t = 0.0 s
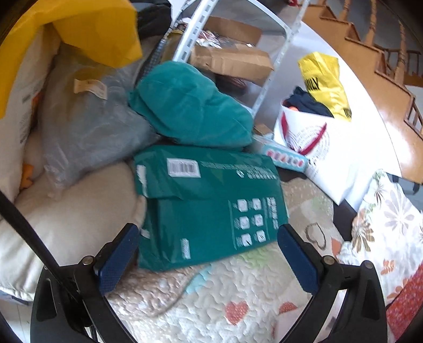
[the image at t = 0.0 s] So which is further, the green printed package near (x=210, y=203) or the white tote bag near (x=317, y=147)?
the white tote bag
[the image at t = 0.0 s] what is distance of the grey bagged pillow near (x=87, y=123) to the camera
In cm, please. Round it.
approximately 20 cm
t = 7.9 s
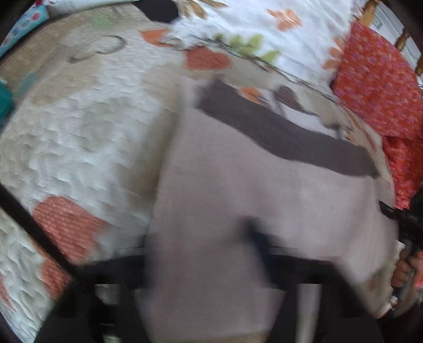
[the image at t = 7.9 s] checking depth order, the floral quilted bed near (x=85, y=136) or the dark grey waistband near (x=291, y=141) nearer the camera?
the floral quilted bed
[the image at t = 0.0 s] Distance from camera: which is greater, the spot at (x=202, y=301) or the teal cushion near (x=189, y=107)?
the teal cushion near (x=189, y=107)
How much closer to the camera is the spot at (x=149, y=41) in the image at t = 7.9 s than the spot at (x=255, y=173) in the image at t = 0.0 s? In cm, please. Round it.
15 cm
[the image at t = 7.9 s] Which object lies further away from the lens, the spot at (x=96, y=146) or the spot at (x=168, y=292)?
the spot at (x=96, y=146)
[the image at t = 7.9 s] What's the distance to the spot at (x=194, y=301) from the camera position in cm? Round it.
approximately 9 cm
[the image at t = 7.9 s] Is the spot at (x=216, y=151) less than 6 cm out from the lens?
no
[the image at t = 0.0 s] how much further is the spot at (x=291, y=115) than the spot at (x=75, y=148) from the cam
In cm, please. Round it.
approximately 31 cm
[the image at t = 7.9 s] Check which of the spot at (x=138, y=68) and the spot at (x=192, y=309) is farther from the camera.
the spot at (x=138, y=68)
